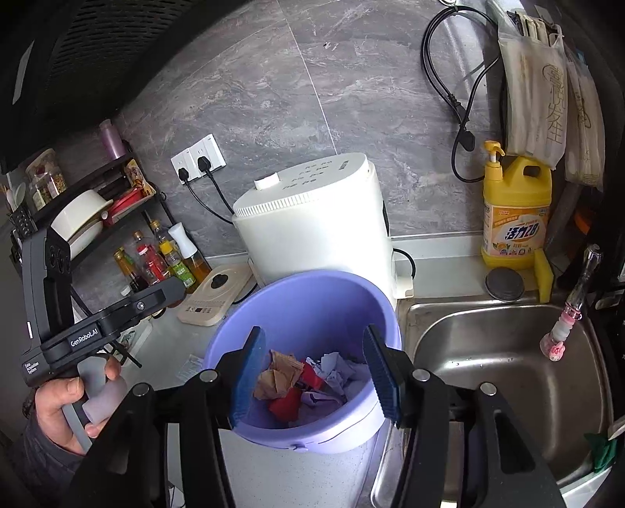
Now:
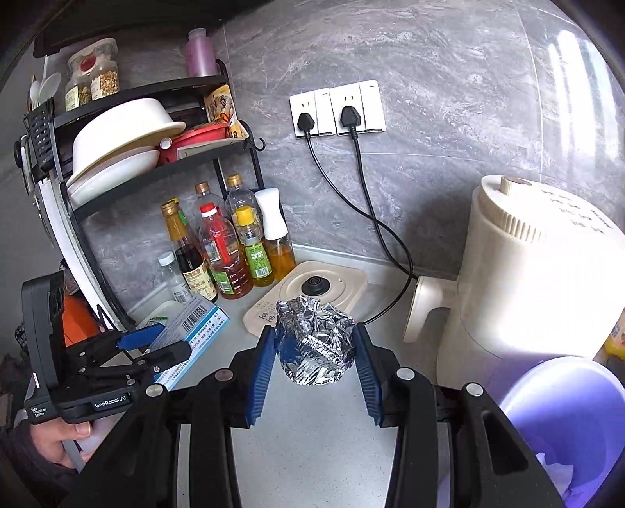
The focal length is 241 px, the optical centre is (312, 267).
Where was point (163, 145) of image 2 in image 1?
[103, 217]
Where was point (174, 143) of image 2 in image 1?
[109, 213]
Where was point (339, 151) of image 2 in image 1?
[208, 186]
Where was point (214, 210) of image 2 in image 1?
[145, 248]
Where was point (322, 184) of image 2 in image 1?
[206, 211]
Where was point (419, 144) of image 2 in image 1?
[247, 165]
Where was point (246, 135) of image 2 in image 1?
[154, 191]
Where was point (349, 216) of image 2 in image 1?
[229, 227]
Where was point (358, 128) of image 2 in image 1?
[210, 169]
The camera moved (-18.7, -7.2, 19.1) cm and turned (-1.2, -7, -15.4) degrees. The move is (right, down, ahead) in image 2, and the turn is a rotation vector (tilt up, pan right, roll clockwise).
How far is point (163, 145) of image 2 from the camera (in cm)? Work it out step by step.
Match in image 1: (103, 217)
Lens distortion: too large to triangulate
Estimated depth ~ 30.3 cm
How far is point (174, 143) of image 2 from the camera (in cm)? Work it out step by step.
Match in image 1: (109, 213)
Lens distortion: too large to triangulate
Estimated depth ~ 33.3 cm
